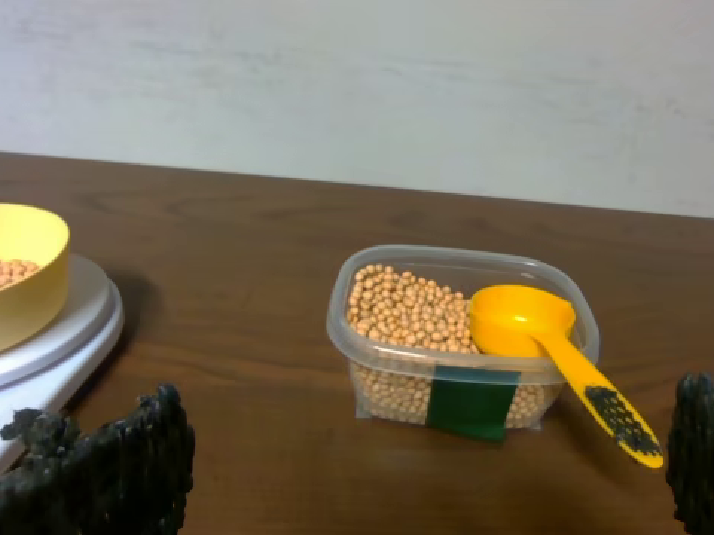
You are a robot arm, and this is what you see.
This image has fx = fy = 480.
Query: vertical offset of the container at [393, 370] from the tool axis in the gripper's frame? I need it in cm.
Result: The TCP, moving up or down in gripper coordinates to center on the container at [393, 370], needs to go 8.6 cm down.
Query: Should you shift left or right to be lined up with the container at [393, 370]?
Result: Left, that's it.
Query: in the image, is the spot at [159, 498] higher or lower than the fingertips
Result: The spot at [159, 498] is lower in the image.
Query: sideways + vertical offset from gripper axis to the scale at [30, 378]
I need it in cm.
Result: Aligning the claw with the scale at [30, 378] in the tool frame takes 22.2 cm to the left and 9.9 cm down.
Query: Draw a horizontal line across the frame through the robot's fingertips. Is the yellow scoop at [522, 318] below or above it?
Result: The yellow scoop at [522, 318] appears above the robot's fingertips in the frame.
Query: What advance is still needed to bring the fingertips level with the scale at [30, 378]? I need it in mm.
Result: 146 mm forward.
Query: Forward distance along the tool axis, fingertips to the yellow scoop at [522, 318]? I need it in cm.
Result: Still 18.8 cm.
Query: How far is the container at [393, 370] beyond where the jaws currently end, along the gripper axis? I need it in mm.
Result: Something like 137 mm.
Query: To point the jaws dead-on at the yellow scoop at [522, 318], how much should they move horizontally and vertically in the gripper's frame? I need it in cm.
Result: Move 6.2 cm to the right and 8.4 cm down.
